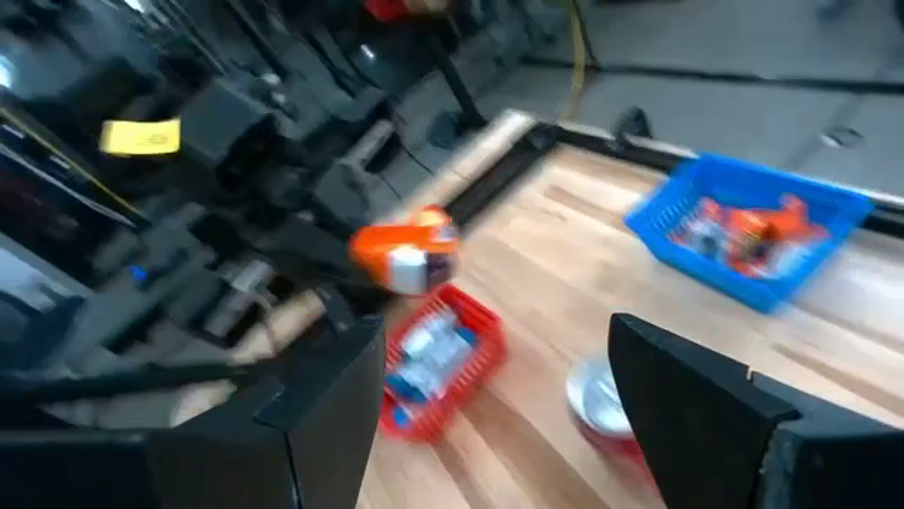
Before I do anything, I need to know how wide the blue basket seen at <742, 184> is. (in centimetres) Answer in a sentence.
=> The blue basket seen at <742, 184> has a width of 15.2 centimetres.
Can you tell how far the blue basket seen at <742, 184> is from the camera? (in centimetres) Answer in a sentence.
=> The camera sees the blue basket seen at <742, 184> at a depth of 43.6 centimetres.
